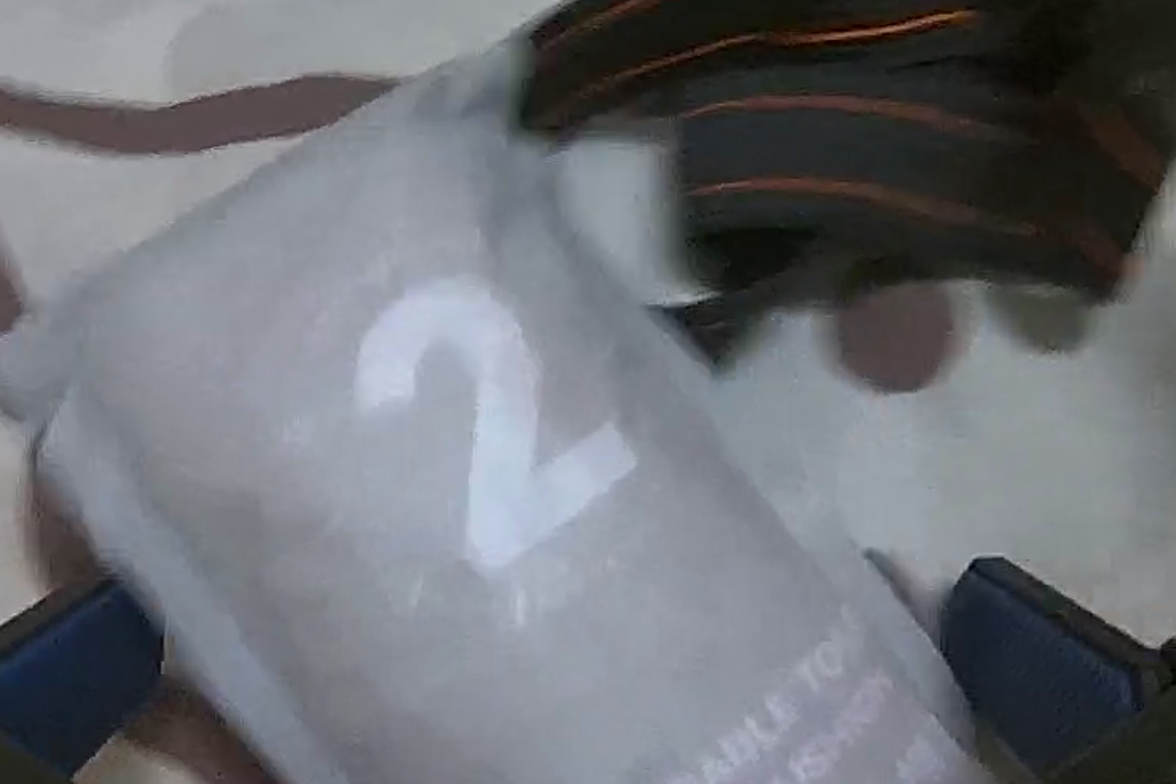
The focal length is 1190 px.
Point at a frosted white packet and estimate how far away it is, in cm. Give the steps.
Pixel: (510, 518)
Opposite edges: (251, 748), (716, 414)
Size in the image = √((716 - 251)² + (748 - 414)²) = 573 px
True size ≈ 6.7 cm
Depth = focal length · true size / size in the image = 1190 · 6.7 / 573 = 13.9 cm
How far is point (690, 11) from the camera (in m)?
0.161
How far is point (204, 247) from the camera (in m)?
0.140
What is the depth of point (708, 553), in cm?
12.8
